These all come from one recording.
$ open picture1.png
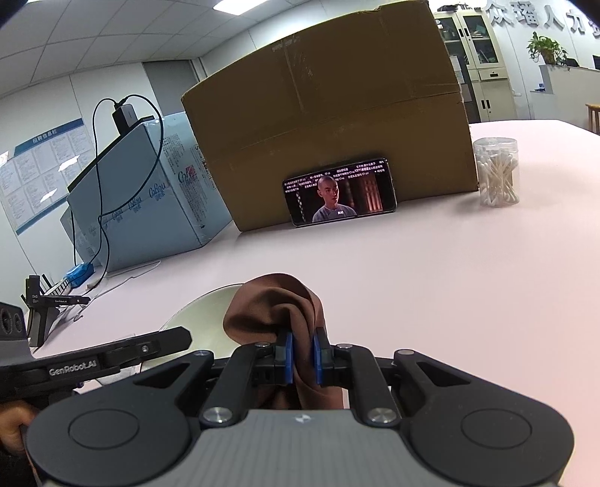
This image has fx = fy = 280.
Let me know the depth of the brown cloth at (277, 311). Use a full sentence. The distance between the lens and the brown cloth at (277, 311) is 12.7 centimetres.
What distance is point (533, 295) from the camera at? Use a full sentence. Point (533, 295) has a depth from the camera of 16.8 centimetres.
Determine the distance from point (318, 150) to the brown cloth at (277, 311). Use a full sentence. As the crow flies, point (318, 150) to the brown cloth at (277, 311) is 33.8 centimetres.
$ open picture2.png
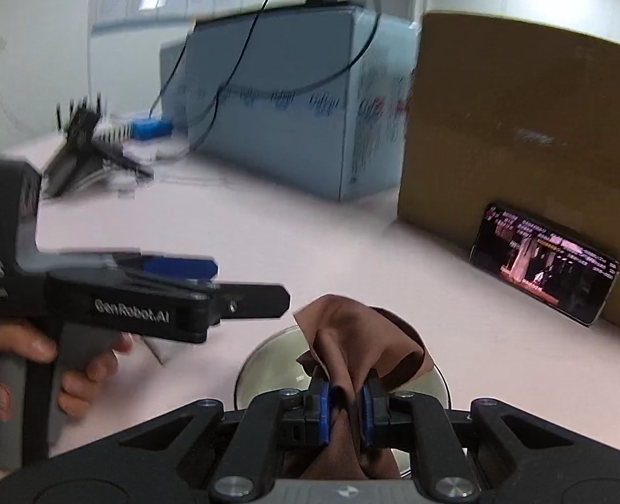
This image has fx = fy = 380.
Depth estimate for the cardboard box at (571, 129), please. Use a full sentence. The cardboard box at (571, 129) has a depth from the camera of 32.0 centimetres.
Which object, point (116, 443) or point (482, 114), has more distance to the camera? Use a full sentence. Comparing point (482, 114) and point (116, 443), the more distant object is point (482, 114).
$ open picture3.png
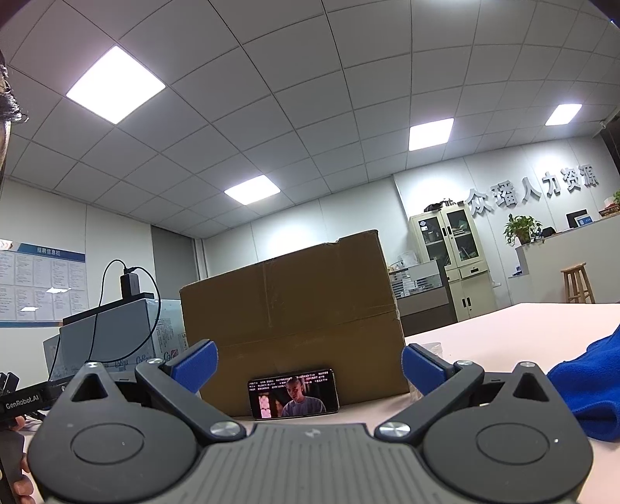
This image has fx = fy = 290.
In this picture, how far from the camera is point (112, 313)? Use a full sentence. Point (112, 313) lies at roughly 51.0 centimetres from the camera.
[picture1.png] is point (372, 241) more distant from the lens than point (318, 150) no
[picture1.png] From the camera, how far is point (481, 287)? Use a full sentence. The range from the camera to point (481, 287) is 20.3 centimetres.
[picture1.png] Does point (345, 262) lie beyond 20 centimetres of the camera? yes
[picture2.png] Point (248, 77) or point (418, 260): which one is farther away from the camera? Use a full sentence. For point (248, 77) versus point (418, 260), the deeper object is point (248, 77).
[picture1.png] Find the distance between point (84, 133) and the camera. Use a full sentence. In camera coordinates, point (84, 133) has a depth of 211.4 centimetres.
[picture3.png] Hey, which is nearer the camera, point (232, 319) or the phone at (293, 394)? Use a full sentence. Point (232, 319) and the phone at (293, 394) differ in depth, and the closer of them is the phone at (293, 394).
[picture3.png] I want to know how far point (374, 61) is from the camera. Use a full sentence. From where the picture was taken, point (374, 61) is about 174.9 centimetres away.
